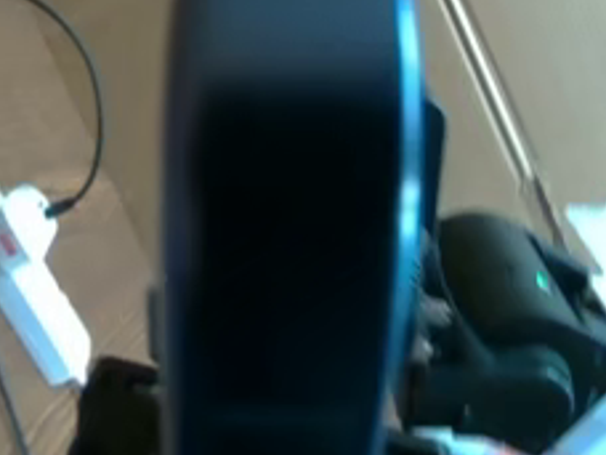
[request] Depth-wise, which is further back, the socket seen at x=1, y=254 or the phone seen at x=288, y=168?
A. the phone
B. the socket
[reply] B
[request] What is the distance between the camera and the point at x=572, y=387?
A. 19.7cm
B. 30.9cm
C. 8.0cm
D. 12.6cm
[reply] B
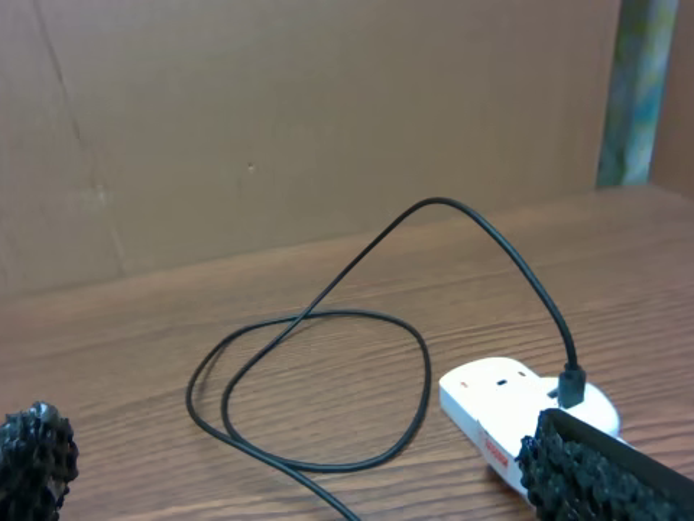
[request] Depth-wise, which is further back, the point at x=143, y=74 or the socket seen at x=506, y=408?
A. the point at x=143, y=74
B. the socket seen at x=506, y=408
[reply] A
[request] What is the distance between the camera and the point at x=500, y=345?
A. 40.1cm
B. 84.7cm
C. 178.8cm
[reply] A
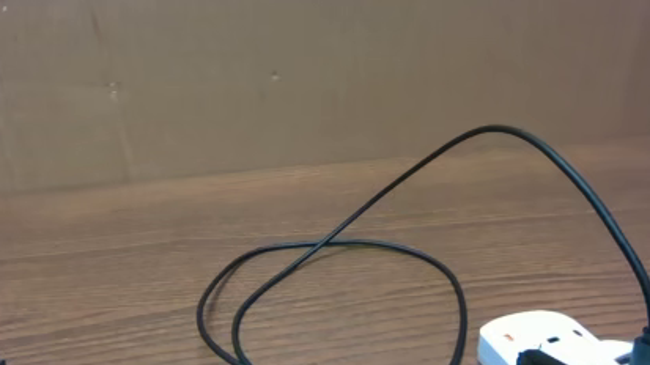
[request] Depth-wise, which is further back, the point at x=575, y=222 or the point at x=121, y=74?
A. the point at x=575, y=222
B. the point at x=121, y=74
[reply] B
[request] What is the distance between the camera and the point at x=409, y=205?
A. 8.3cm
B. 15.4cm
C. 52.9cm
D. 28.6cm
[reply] C
